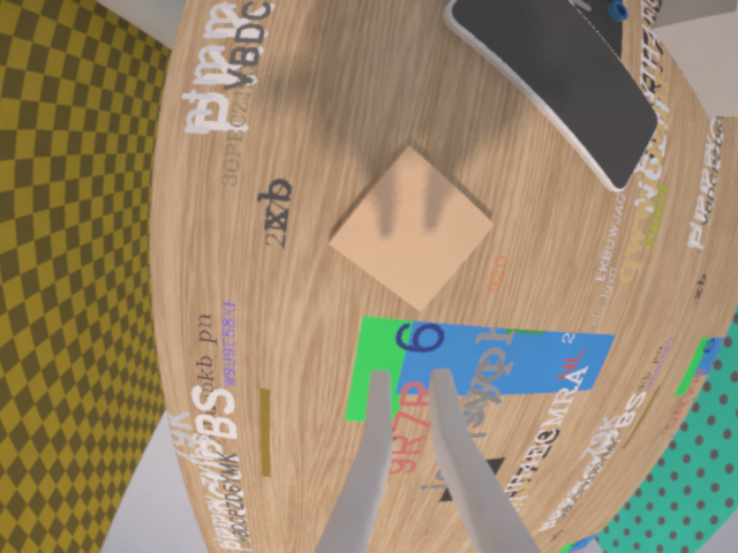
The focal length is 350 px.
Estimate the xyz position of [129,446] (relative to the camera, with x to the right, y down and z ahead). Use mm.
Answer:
(-498, 350, 540)

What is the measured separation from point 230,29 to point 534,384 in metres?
0.275

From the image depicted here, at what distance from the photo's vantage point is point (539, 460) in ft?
0.798

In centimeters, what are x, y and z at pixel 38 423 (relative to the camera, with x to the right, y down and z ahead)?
(-43.6, 19.1, 27.8)

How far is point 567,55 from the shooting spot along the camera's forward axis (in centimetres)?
13.7

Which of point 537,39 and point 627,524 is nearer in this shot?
point 537,39

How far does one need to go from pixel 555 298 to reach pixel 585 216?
5.4 cm

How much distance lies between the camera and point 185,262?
159 millimetres

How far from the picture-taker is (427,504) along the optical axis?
9.51 inches

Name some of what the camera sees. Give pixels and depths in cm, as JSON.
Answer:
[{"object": "block", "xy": [703, 68], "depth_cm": 12.7}, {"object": "phone", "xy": [564, 77], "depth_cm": 14.1}, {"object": "tile", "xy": [412, 229], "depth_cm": 16.0}, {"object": "nut", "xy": [617, 10], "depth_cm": 12.8}]

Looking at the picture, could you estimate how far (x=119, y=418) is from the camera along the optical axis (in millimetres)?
511

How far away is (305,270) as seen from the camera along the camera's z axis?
0.550 ft

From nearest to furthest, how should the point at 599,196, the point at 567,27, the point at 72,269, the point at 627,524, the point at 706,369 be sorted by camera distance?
the point at 567,27 → the point at 599,196 → the point at 706,369 → the point at 72,269 → the point at 627,524

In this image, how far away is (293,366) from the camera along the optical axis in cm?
18.4

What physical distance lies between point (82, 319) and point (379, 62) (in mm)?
543

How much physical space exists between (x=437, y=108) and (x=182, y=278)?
152 mm

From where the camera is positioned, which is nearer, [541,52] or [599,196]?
[541,52]

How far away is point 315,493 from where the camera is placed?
0.222m
